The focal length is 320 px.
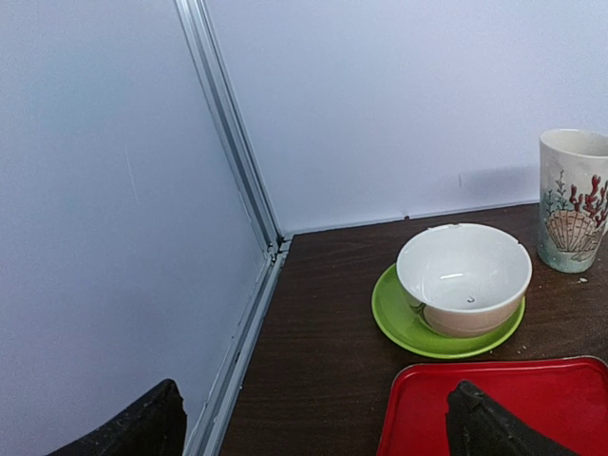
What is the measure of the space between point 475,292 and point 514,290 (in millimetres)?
53

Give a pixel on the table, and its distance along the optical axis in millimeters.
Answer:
[332, 313], 332 millimeters

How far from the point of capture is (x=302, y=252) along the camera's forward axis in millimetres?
453

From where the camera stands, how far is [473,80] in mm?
367

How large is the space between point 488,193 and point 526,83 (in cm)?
18.2

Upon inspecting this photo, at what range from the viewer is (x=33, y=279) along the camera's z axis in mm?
151

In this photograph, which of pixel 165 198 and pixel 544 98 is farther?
pixel 544 98

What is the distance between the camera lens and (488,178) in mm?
435

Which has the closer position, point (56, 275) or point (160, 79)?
point (56, 275)

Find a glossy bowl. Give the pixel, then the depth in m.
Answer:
(465, 275), 0.285 m

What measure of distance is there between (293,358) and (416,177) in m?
0.315

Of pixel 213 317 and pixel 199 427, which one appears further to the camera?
pixel 213 317

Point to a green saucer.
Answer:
[419,332]

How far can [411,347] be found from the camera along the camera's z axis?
250mm

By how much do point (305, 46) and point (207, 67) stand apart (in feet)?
0.454

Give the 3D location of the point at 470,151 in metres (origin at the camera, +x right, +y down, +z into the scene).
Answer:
(0.234, -0.127, 0.421)

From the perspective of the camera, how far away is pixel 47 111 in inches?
6.49

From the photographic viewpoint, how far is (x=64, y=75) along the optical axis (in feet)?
0.578

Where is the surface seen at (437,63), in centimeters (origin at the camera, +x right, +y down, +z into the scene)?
(17.0, -23.5, 36.5)

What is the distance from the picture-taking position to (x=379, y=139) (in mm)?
435

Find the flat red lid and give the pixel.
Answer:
(570, 409)
